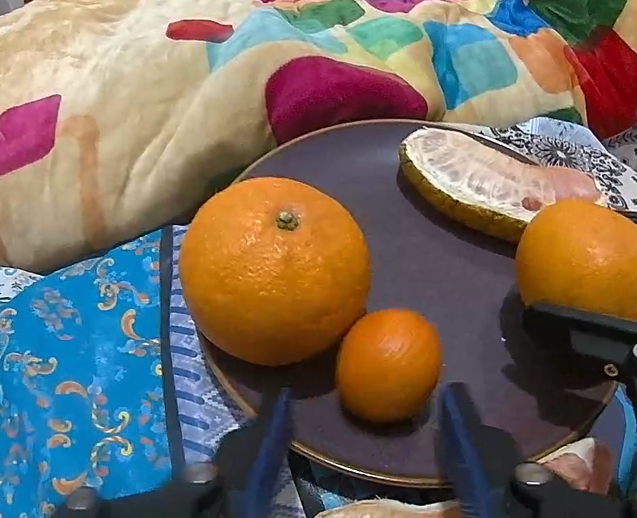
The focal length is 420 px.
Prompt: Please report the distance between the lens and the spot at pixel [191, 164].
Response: Approx. 32.7 centimetres

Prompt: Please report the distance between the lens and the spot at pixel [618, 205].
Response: Approx. 20.9 centimetres

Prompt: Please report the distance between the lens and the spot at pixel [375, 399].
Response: Approx. 11.5 centimetres

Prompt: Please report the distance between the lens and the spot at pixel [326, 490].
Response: Approx. 12.7 centimetres

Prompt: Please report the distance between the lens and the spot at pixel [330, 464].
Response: Approx. 11.5 centimetres

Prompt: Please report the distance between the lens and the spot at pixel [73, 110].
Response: Approx. 34.4 centimetres

